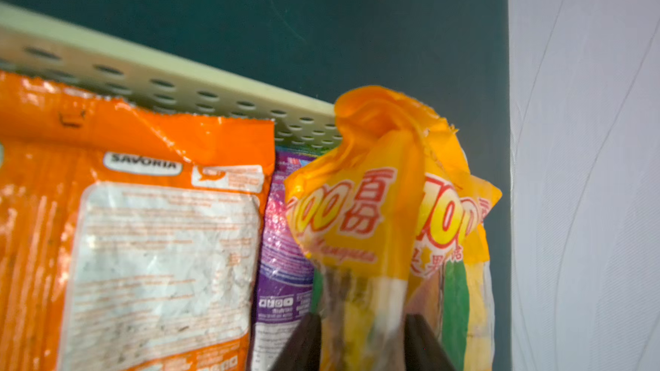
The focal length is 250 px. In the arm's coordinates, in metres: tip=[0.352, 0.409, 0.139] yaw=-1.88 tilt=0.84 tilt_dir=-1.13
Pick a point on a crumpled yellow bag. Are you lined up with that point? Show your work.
Crumpled yellow bag: pixel (379, 200)
Where the gripper would land if lowered straight down: (297, 292)
Gap right in the picture ≈ -0.004 m
Gap up in the picture ≈ 0.046 m
Picture right, in the arm's axes = (cos(yaw), sin(yaw)) = (cos(-1.88), sin(-1.88)) = (-0.304, -0.953)
Picture up, in the arm's axes = (-sin(yaw), cos(yaw)) = (0.953, -0.304)
Move = gap right · picture right + gap up · picture up = -0.004 · (-0.304, -0.953) + 0.046 · (0.953, -0.304) = (0.045, -0.010) m
Target = tip + move = (0.352, 0.409) + (0.045, -0.010) = (0.397, 0.399) m
Distance to move = √(0.045² + (-0.010)²) = 0.046 m
Lined up (within 0.02 m)? 0.046 ≥ 0.02, so no
